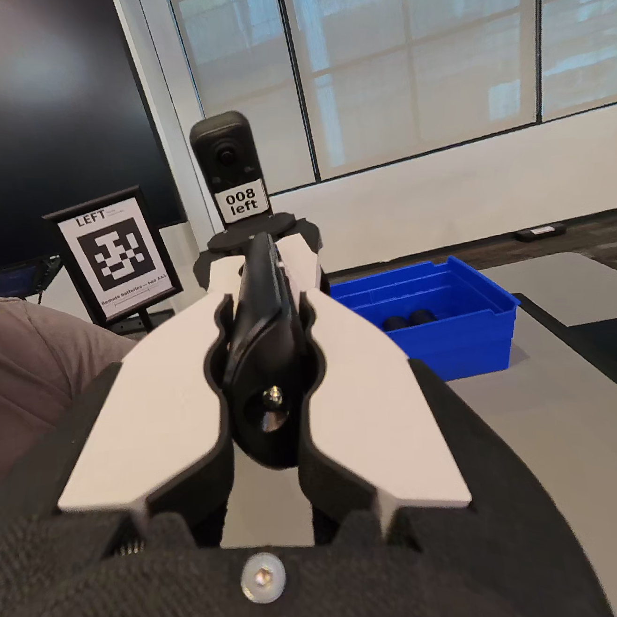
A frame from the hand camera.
1. What's the range from the camera to the remote at pixel 258,356? No need to be exact. Don't use digits.
Nine centimetres.
2. Work out how far the blue bin at pixel 453,344 is from the camera's viewpoint. No need to be exact. Don't use digits.
Fifty-one centimetres.
3. what depth is the dark screen at pixel 15,109 at
No need to be exact. Don't use digits.
One hundred thirty-two centimetres.
4. Pixel 554,393 — depth? No need to be exact. Don't use digits.
Forty-eight centimetres.
5. What distance separates the framed sign at pixel 117,250 from the camera? No need to be exact. Don't use digits.
Ninety-five centimetres.
6. what is distance of pixel 222,160 to the camera
No need to be exact. Don't use digits.
Twenty-eight centimetres.
